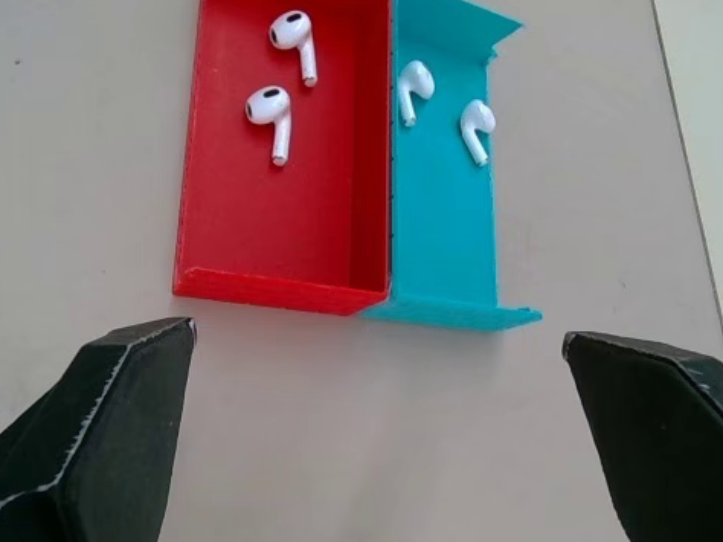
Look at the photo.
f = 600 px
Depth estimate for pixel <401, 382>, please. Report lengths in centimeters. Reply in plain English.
Depth: 25.2 cm.
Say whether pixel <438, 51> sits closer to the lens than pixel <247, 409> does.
no
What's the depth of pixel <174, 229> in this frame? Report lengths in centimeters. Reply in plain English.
Estimated at 22.5 cm.
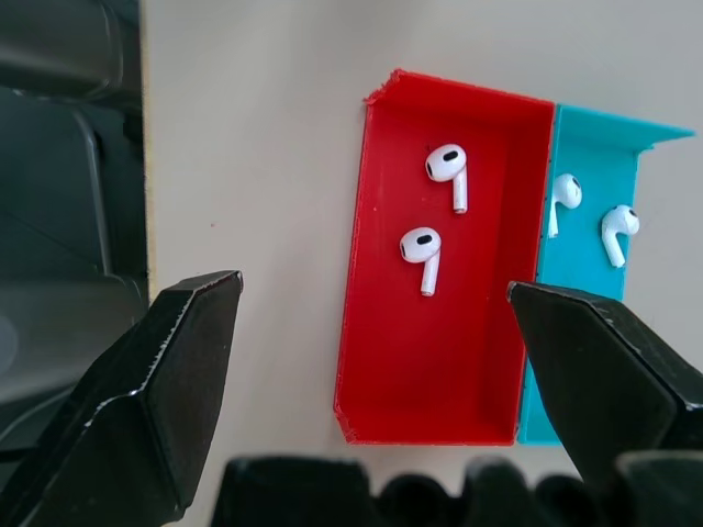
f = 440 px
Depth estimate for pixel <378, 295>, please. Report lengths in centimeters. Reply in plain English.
Depth: 20.1 cm.
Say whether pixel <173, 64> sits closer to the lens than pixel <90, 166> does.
yes
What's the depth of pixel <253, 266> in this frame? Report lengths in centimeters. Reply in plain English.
Estimated at 18.9 cm.
